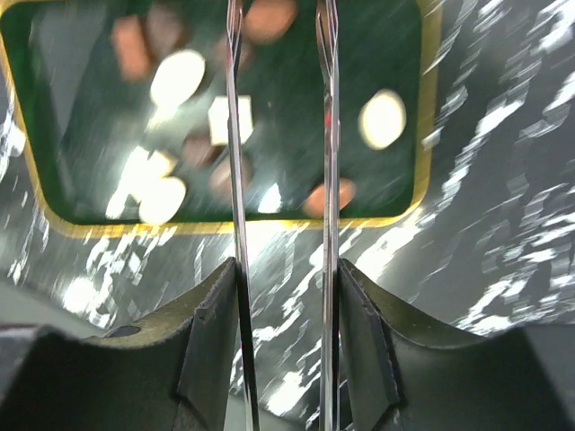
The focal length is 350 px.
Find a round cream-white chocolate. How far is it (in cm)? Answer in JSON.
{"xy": [382, 116], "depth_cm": 27.5}
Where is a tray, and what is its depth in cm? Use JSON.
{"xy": [86, 117], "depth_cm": 28.6}
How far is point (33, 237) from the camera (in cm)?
32.4
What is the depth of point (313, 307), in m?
0.340
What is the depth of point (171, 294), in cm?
34.0
